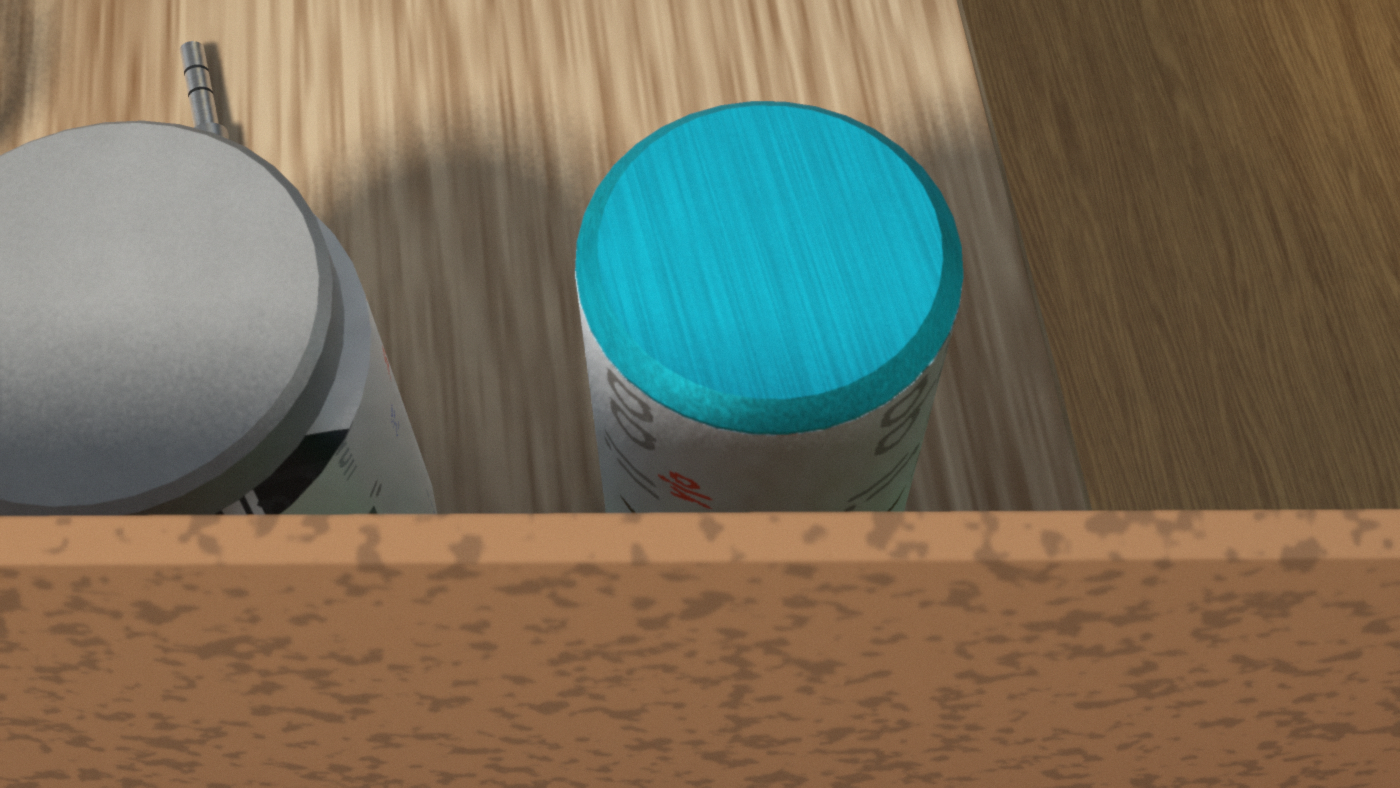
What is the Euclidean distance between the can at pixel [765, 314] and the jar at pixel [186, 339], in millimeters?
98
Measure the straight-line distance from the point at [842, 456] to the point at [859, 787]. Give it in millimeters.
73
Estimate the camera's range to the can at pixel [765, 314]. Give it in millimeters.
277
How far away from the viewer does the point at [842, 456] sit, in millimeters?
285
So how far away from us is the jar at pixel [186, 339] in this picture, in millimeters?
285
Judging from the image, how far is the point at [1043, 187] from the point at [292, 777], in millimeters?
1122
